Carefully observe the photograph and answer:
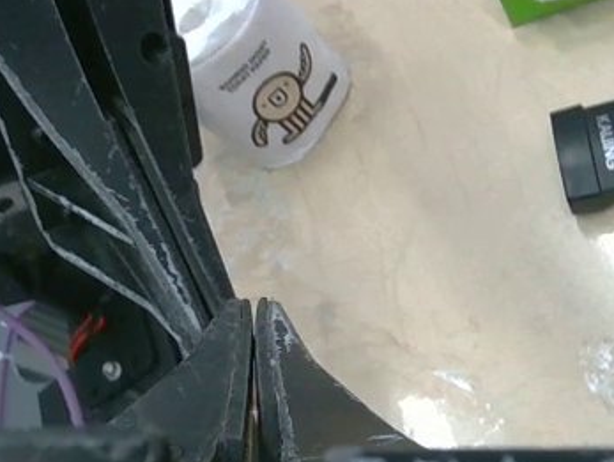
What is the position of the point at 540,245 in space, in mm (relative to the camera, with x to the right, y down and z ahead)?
(125, 8, 383)

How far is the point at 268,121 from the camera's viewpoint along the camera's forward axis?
0.470 meters

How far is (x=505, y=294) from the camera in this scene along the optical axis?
382 mm

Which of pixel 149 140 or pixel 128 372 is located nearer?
pixel 149 140

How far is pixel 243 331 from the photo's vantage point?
0.390 ft

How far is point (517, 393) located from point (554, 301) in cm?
5.1

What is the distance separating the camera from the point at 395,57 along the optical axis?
1.629 ft

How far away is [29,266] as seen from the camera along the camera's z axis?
450 mm

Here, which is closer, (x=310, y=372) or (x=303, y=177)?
(x=310, y=372)

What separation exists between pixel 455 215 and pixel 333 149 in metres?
0.111

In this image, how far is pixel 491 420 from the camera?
1.176ft

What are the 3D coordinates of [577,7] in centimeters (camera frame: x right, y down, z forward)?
(16.5, -13.6, 43.4)

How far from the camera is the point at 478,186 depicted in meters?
0.418

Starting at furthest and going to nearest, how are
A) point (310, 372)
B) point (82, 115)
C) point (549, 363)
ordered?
1. point (549, 363)
2. point (82, 115)
3. point (310, 372)

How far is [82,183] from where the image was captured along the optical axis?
7.74 inches

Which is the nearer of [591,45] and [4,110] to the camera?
[4,110]

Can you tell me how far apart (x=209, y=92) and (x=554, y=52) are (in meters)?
0.212

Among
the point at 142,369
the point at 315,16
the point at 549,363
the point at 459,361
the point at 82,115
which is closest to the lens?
the point at 82,115

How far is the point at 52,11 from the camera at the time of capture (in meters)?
0.165

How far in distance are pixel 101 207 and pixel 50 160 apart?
2.5 cm

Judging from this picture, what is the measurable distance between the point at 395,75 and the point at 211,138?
16.2 cm

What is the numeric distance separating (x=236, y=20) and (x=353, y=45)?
0.430 feet

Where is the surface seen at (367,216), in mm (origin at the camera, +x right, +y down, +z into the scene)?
(38, -9, 451)
